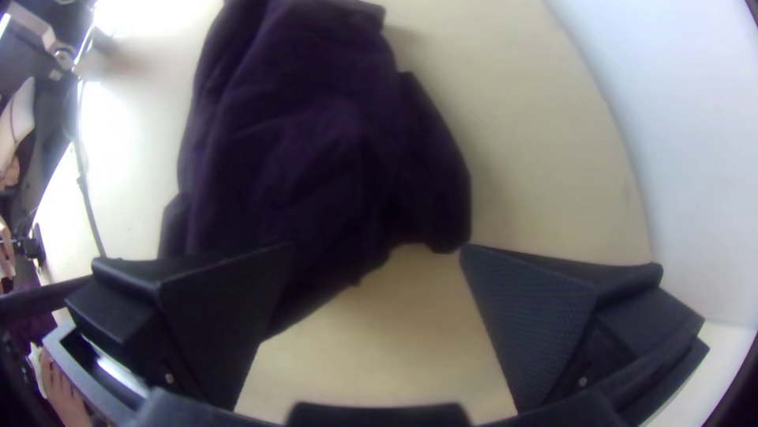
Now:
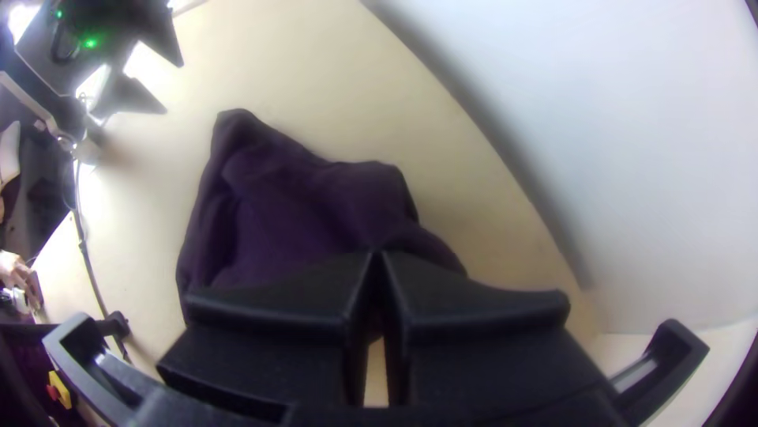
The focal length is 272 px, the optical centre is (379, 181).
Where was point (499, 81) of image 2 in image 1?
[583, 9]
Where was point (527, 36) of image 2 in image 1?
out of view
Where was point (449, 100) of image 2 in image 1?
[543, 13]
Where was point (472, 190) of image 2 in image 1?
[573, 115]
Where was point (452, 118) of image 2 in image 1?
[548, 31]
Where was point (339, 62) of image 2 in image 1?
out of view
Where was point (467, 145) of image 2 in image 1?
[565, 64]
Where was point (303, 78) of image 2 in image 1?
out of view
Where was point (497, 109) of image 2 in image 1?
[577, 40]
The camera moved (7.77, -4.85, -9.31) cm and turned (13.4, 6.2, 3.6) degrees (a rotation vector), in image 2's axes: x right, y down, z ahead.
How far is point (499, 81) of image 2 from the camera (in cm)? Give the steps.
In image 1: (583, 9)
Lens distortion: too large to triangulate
Estimated depth ≈ 57.6 cm
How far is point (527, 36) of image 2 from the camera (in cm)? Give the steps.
In image 1: out of view, so can't triangulate
Estimated depth ≈ 44.9 cm
